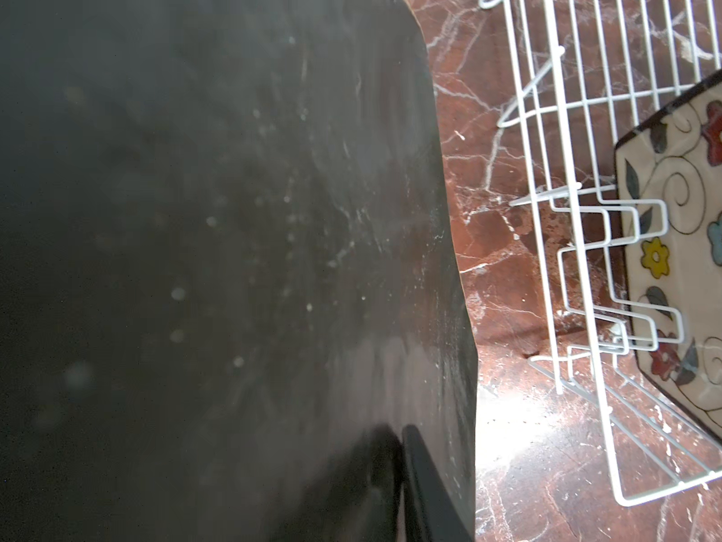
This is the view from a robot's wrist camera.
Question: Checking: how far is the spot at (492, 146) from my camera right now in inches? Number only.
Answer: 12.0

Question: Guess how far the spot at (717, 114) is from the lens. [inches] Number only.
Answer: 6.7

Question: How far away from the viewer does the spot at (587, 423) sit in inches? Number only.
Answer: 12.7

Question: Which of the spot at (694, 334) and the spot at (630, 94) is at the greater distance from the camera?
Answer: spot at (630, 94)

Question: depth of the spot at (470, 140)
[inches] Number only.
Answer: 12.0

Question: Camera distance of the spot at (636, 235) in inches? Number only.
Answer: 10.2

